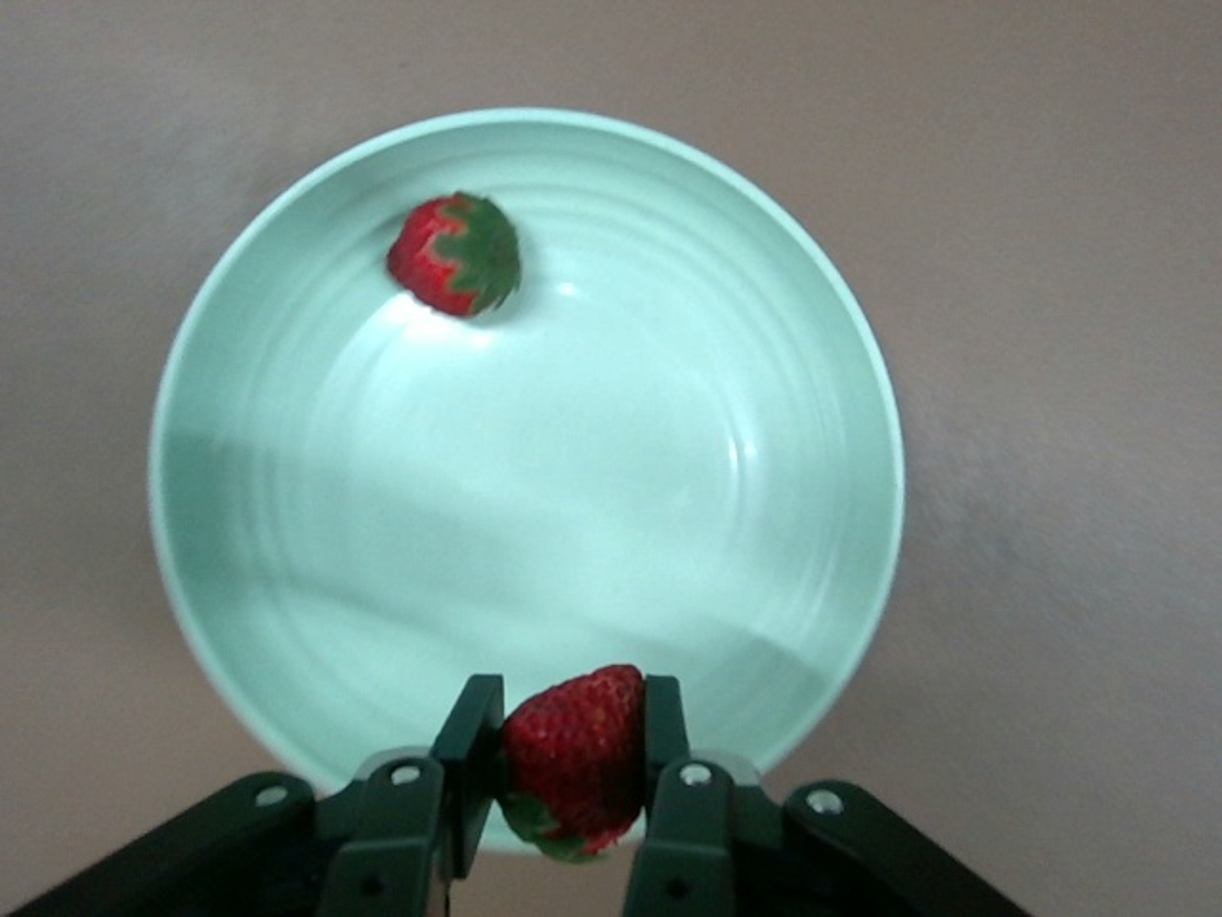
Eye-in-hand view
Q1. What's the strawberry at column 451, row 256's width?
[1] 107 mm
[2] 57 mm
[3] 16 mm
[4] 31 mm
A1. 4

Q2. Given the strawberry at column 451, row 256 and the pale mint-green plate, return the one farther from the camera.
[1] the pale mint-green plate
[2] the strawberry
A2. 1

